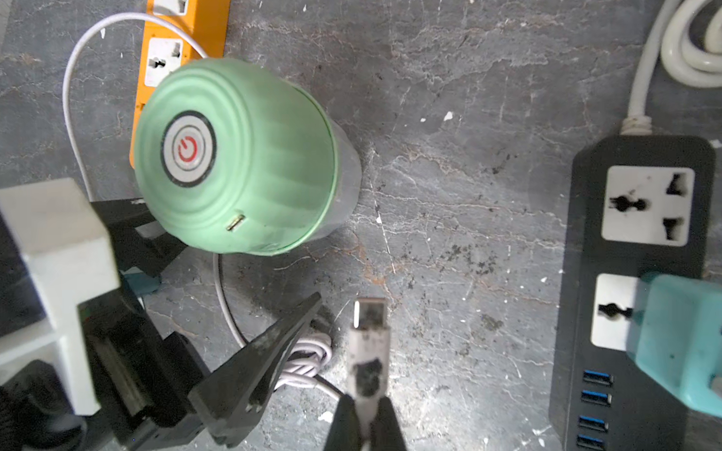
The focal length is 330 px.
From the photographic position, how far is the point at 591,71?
7.13 inches

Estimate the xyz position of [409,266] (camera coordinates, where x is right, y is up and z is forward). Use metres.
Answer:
(0.033, -0.026, 0.219)

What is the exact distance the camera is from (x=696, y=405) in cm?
11.1

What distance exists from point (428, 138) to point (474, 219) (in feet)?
0.19

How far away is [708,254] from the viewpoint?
0.17 m

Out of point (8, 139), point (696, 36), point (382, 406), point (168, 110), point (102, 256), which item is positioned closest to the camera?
point (382, 406)

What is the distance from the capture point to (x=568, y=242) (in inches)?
7.20

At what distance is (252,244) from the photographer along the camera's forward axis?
0.15 meters

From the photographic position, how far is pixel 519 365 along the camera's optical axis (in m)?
0.20

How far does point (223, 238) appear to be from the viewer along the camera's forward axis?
0.472 feet

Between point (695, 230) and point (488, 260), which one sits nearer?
point (695, 230)

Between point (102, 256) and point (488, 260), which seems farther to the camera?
point (488, 260)

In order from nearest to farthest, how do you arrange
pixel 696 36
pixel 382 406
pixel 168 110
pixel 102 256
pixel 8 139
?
pixel 382 406 → pixel 102 256 → pixel 168 110 → pixel 696 36 → pixel 8 139

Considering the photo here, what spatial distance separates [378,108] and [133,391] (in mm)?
200

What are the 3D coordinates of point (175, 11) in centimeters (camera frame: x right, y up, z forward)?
(-13.5, 14.6, 24.3)

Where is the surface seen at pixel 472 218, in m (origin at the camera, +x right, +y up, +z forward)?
(0.071, 0.004, 0.205)

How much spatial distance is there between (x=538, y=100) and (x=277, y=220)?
6.46 inches

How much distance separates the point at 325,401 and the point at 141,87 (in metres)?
0.26

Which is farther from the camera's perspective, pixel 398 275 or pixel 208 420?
pixel 398 275

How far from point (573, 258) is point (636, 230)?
31 mm

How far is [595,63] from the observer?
18.0 cm

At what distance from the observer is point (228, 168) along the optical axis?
0.13m

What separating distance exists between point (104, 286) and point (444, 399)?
0.636ft
